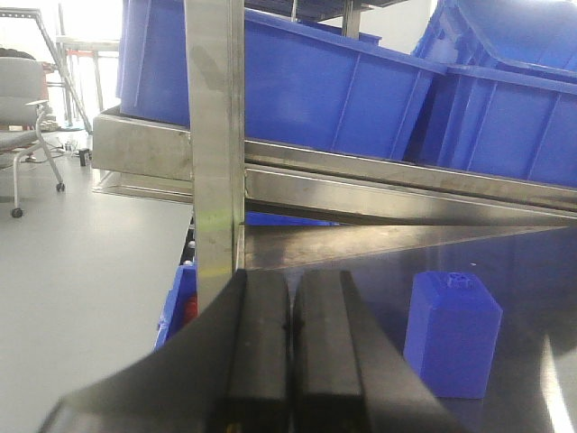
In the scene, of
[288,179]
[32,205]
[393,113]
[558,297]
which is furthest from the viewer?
[32,205]

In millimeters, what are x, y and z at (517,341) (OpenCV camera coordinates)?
(192, 114, 357)

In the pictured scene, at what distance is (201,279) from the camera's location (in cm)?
57.7

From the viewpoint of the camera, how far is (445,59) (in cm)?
75.7

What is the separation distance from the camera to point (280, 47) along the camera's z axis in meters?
0.611

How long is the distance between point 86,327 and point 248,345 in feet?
5.340

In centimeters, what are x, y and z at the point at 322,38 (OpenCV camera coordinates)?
(6.4, -21.8, 61.2)

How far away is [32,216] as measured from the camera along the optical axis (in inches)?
95.54

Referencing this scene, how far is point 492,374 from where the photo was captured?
1.047 feet

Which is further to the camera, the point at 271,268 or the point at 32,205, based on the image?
the point at 32,205

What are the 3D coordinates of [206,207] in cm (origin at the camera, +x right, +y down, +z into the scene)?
(-8.4, 1.1, 55.0)

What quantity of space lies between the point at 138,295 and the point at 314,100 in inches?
52.37

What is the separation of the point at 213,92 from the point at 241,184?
4.51 inches

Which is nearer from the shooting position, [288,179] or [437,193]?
[288,179]

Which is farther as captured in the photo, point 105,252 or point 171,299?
point 105,252

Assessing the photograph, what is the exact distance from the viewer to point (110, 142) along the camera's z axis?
0.561m

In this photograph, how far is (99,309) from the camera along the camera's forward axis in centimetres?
162.4

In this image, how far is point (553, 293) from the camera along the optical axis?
43.4 centimetres

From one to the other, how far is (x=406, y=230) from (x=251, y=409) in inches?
20.74

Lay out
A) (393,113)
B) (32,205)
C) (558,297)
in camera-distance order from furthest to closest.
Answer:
(32,205) > (393,113) > (558,297)

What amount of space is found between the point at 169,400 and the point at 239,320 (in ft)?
0.092

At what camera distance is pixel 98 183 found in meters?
0.610
